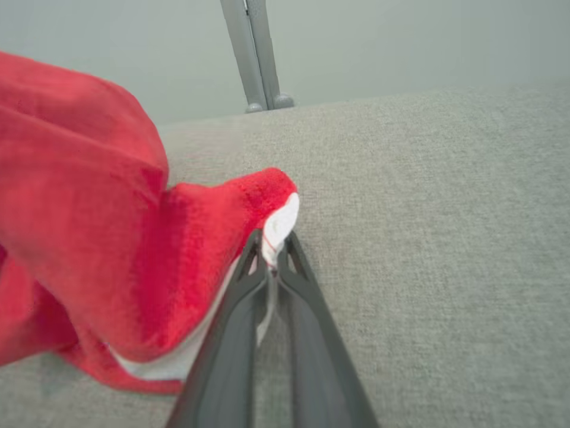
The surface at <320, 134> appears at a camera distance of 21.7 centimetres.
The camera depth at the surface at <37, 381> is 10.9 centimetres.
The straight-line distance between the surface at <320, 134> and the surface at <240, 56> is 38.7 centimetres.
Measured from the camera, the surface at <240, 56> is 51.5 centimetres away.
The surface at <459, 175> has a depth from the camera of 16.1 centimetres.
